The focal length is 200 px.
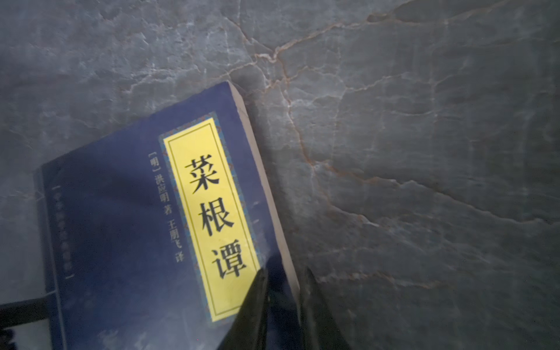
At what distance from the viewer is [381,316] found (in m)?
0.092

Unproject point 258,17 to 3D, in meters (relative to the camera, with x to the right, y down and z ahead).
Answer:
(-0.015, -0.088, 0.122)

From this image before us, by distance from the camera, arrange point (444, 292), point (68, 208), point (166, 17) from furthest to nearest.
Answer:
point (166, 17) → point (68, 208) → point (444, 292)

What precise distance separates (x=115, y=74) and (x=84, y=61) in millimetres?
35

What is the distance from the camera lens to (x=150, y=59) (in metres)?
0.139

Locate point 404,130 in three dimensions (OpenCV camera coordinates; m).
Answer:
(0.060, -0.017, 0.097)

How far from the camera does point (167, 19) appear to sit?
139 mm

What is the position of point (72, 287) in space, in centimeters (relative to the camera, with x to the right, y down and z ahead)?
(-11.3, 6.0, 10.5)

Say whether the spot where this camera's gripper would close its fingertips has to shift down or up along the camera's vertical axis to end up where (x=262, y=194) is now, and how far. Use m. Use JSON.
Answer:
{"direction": "up", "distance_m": 0.038}

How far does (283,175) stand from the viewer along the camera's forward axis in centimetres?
10.9

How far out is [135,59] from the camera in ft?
0.467

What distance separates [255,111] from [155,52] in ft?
0.291

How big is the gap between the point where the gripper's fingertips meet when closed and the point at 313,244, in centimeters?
2.3

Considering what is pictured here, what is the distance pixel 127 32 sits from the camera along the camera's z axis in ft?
0.481

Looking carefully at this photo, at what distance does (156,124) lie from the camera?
0.362 ft

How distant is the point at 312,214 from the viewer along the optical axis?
0.103m

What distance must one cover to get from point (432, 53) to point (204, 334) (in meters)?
0.171

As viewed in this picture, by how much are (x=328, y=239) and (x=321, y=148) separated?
0.144ft

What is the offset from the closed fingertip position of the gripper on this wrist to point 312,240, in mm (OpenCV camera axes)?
(17, -16, 8)

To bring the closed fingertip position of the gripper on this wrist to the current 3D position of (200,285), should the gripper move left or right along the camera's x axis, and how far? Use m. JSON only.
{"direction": "left", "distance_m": 0.040}

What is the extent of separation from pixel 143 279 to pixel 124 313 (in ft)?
0.060

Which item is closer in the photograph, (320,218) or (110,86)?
(320,218)

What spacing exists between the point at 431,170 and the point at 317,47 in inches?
3.32

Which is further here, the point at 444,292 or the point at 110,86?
the point at 110,86

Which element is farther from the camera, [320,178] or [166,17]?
[166,17]

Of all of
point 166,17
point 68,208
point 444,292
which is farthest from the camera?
point 166,17

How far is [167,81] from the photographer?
134 millimetres
